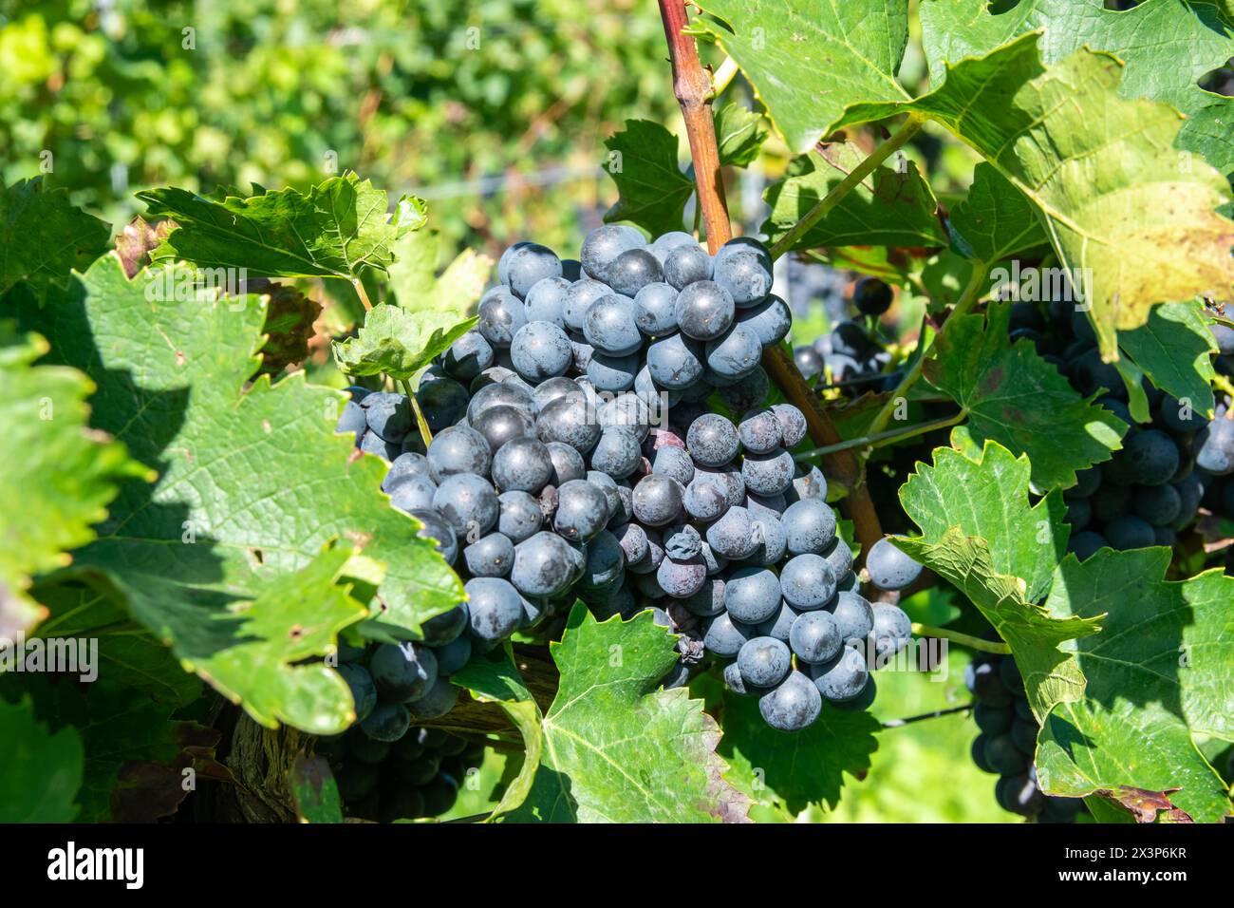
How far into the scene is the bunch of grapes at pixel [621, 473], counting from the camera (cm)? 43.1 cm.
Find the real distance, not the image one, between the green leaf at pixel [233, 494] and the bunch of grapes at pixel [621, 473]. In cm, please. 9.9 cm.
